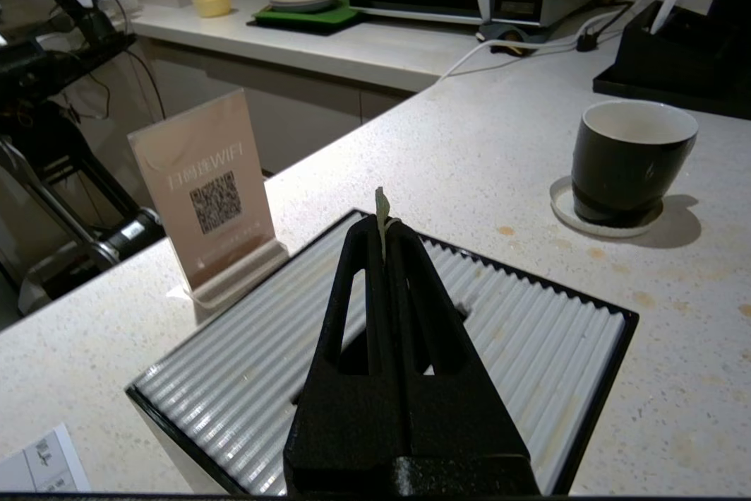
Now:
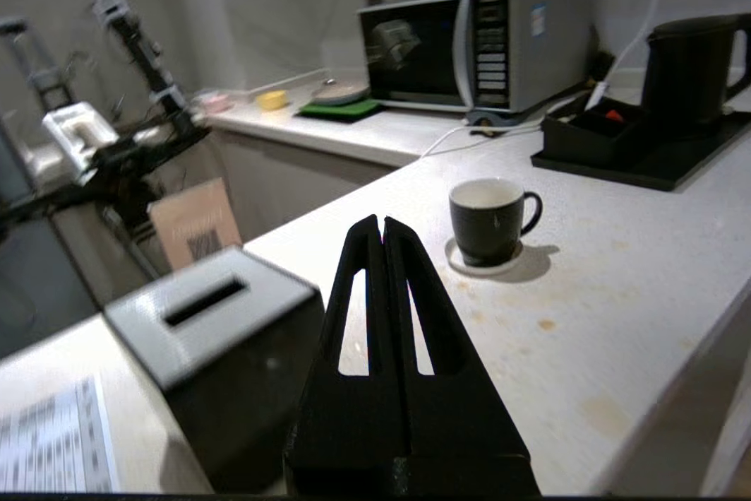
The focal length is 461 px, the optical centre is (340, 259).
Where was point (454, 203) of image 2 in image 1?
[595, 134]
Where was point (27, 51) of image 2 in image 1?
out of view
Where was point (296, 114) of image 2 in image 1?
[249, 21]
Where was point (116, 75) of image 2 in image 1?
out of view
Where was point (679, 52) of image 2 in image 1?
out of view
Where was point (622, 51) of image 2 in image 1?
out of view
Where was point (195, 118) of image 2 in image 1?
[113, 22]
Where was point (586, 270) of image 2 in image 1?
[750, 230]
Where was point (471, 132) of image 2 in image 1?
[493, 49]
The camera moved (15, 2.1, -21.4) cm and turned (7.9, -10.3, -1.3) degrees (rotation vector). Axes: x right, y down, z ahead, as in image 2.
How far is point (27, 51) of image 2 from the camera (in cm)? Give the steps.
Match in image 1: out of view, so can't triangulate
Estimated depth ≈ 138.7 cm
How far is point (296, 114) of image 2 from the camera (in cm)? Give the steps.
Match in image 1: (249, 21)
Lens distortion: small
Without the rotation = (249, 21) rotated by (-7.9, 10.3, 1.3) degrees = (340, 99)
Disparity in x = 340 - 296 = 44 px
Pixels from centre = 340 - 340 = 0 px
Depth = (focal length * move right - pixels from centre * move ahead) / disparity = (461 * 15 - 0 * (-21.4)) / 44 = (6915 - 0) / 44 = 6915 / 44 = 157.2 cm
